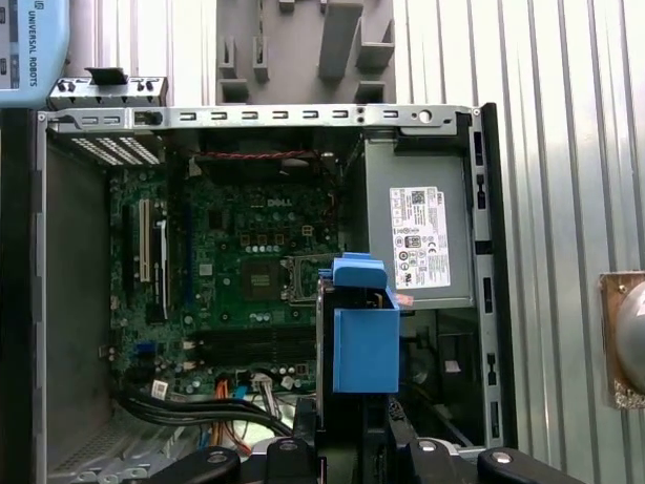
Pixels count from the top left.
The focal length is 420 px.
the disk seen at (366, 328) → the spot at (57, 72) length (mm): 474
farther object (the spot at (323, 231) | the disk seen at (366, 328)): spot at (323, 231)
nearer of the spot at (57, 72) and the spot at (477, 145): spot at (477, 145)
the spot at (568, 172) depth (from camera) (mm): 494
which farther the spot at (303, 95) vs the spot at (507, 457): spot at (303, 95)
